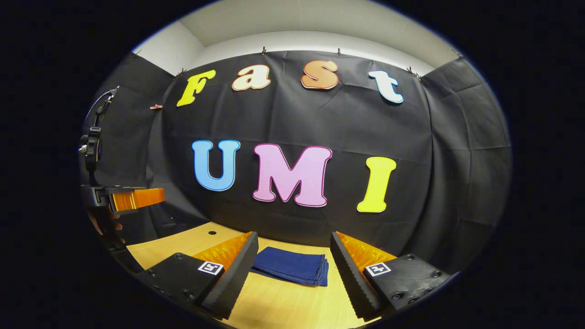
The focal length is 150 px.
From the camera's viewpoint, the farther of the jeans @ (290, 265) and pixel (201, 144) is pixel (201, 144).
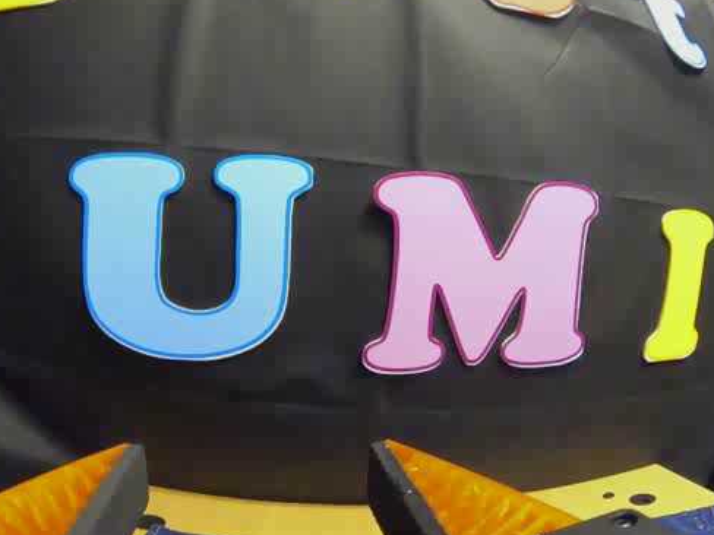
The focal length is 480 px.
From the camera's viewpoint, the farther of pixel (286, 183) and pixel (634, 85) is pixel (634, 85).
